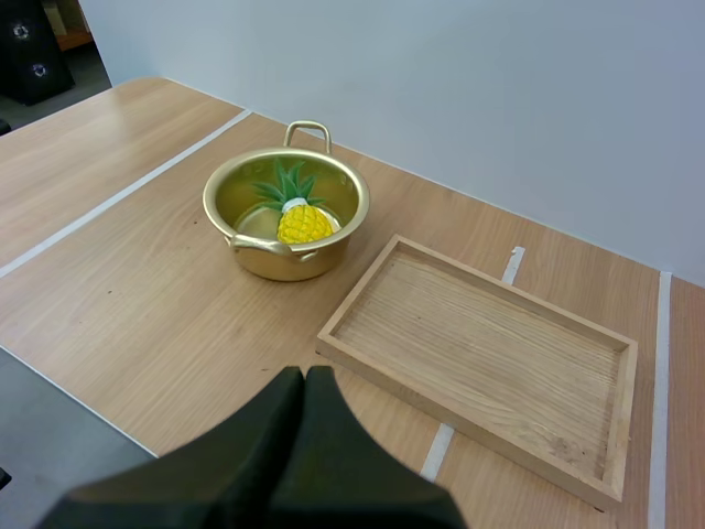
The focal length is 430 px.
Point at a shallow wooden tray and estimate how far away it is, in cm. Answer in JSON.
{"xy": [520, 374], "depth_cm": 38.4}
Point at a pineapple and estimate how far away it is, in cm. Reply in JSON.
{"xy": [304, 223], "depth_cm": 42.4}
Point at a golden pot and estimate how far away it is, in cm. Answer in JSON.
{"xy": [231, 201], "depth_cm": 46.8}
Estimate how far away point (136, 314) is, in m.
0.401
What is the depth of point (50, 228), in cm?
46.5
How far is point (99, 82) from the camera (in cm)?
201.1
